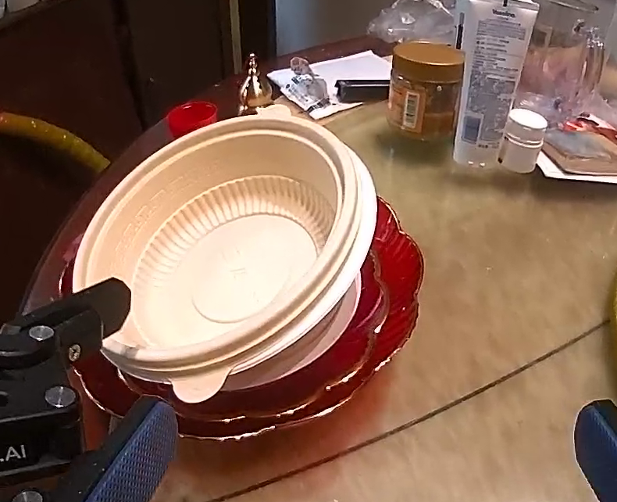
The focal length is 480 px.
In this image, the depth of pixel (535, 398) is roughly eleven inches.
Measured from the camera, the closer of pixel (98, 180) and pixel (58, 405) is pixel (58, 405).
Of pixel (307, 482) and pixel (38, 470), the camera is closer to pixel (38, 470).
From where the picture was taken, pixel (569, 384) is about eleven inches away.
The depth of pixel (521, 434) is ten inches.
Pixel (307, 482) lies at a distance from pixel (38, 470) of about seven inches.
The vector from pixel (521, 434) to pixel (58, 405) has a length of ten inches.
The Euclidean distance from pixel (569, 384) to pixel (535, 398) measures one inch.
